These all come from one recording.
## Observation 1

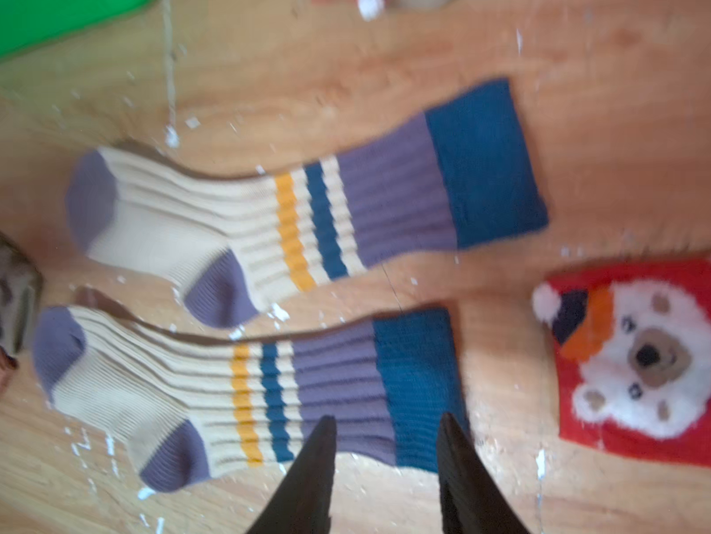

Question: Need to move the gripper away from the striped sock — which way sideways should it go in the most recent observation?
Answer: Right.

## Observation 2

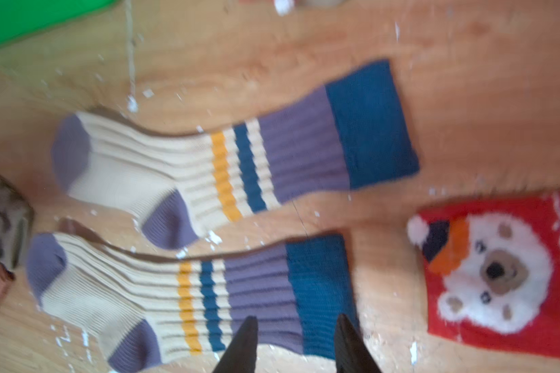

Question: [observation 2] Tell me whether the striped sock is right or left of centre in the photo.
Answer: Left.

